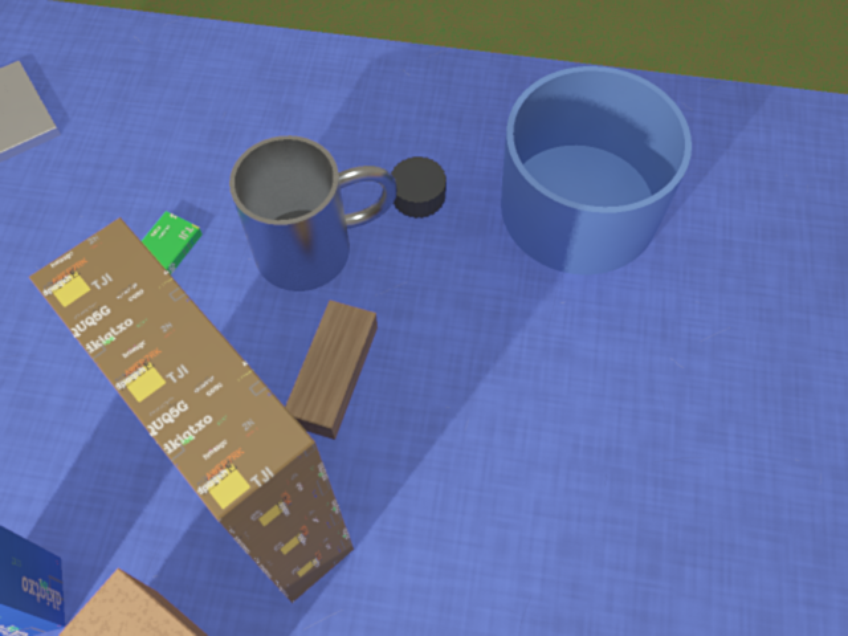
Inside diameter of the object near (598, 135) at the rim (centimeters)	11cm
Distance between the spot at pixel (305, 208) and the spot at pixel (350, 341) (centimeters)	12cm
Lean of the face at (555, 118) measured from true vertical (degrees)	2°
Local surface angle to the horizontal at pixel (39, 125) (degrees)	1°
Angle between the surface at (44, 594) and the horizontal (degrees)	90°
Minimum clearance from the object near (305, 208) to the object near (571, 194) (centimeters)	7cm
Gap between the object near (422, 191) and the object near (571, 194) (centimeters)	4cm
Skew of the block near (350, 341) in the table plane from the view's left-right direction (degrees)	72°
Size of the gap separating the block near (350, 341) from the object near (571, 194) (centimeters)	11cm
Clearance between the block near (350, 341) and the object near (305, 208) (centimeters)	2cm
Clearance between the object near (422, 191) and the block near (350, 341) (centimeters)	9cm
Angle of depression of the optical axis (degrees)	63°
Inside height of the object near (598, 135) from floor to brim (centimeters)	7cm
